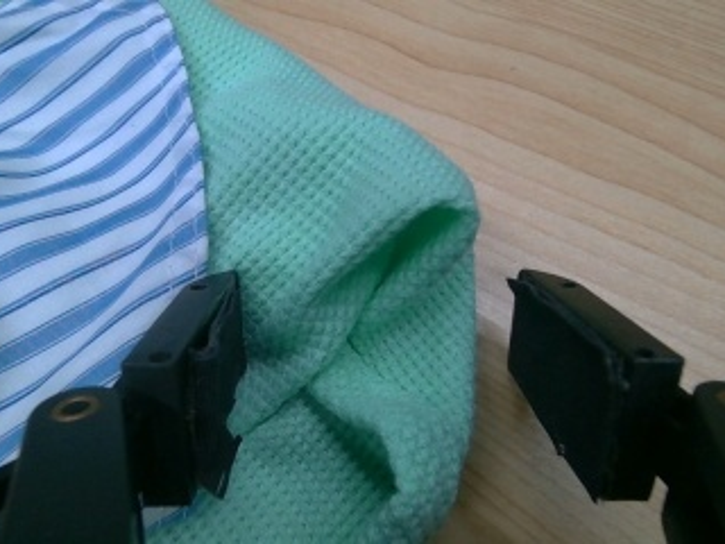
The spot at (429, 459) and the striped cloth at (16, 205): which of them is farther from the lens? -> striped cloth at (16, 205)
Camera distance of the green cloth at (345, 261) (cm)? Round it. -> 8
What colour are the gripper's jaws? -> The gripper's jaws are black.
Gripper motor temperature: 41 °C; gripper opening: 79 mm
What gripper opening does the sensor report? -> The sensor reports a gripper opening of 79 mm.
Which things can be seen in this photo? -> A green textured cloth, a blue and white striped fabric, a wood-grain surface and two black gripper jaws are in view.
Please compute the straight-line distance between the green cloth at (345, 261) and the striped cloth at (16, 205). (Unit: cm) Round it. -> 7
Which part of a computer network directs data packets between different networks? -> A router
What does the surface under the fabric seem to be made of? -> Wood or wood-effect laminate
